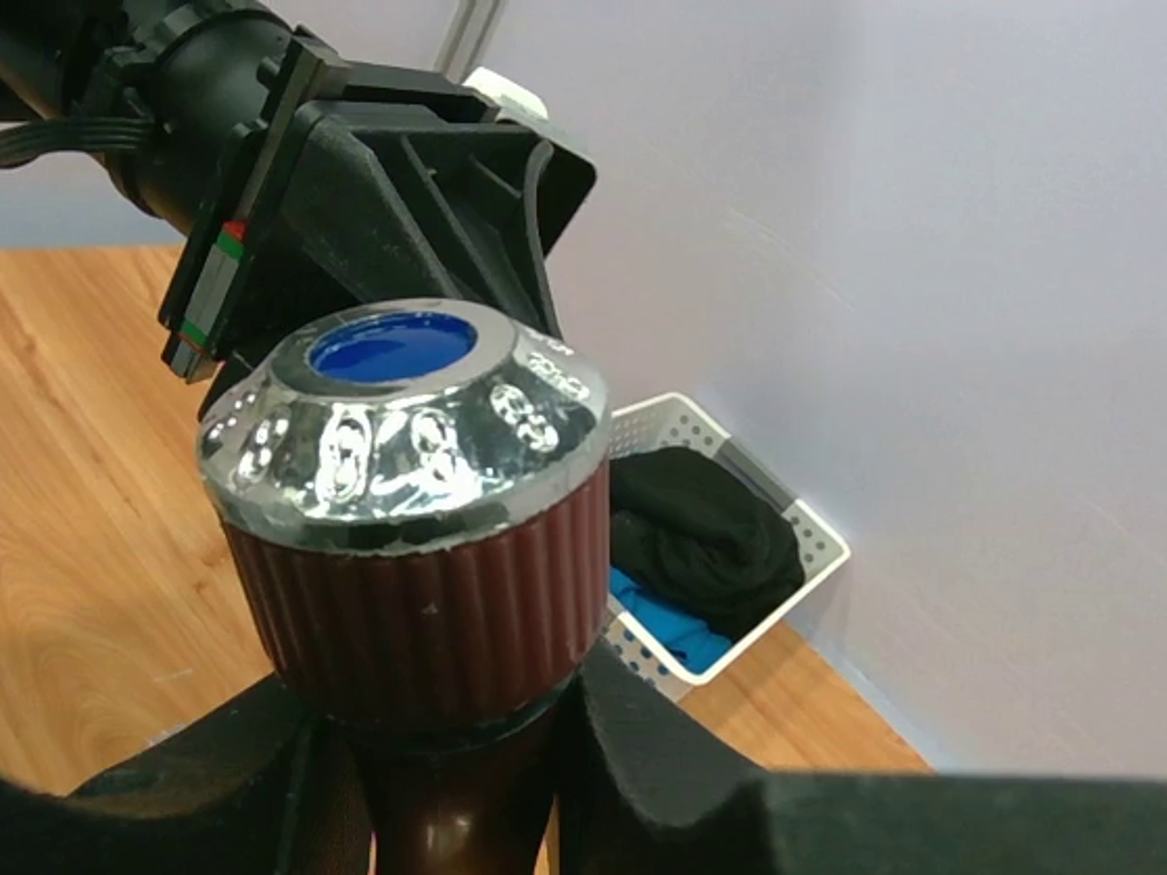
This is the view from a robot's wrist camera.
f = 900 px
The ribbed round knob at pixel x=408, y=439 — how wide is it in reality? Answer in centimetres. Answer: 3.3
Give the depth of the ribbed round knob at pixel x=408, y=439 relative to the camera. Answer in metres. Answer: 0.073
